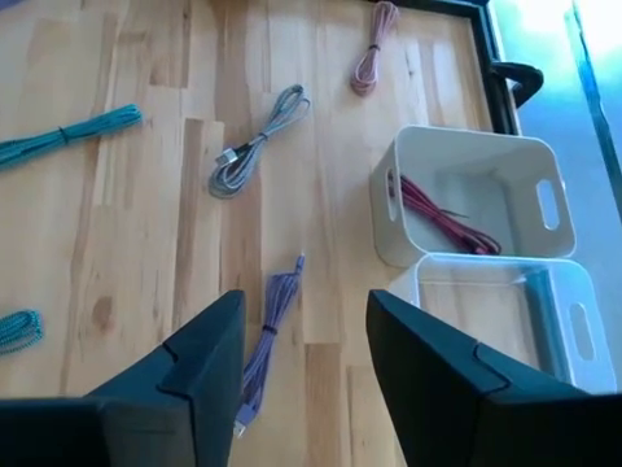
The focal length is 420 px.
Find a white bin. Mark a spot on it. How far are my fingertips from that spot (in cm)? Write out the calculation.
Where the fingertips would meet: at (313, 306), depth ≈ 10.9 cm
White bin: at (487, 175), depth ≈ 52.6 cm
Ahead = object depth − fingertip depth = 52.6 − 10.9 = 41.7 cm
Right of the fingertips ≈ 26.1 cm
Down from the fingertips ≈ -9.3 cm
Total distance = √(ahead² + right² + down²) = √(41.7² + 26.1² + (-9.3)²) = 50.1 cm
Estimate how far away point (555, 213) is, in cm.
46.6
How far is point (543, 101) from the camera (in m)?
1.810
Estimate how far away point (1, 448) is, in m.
0.036
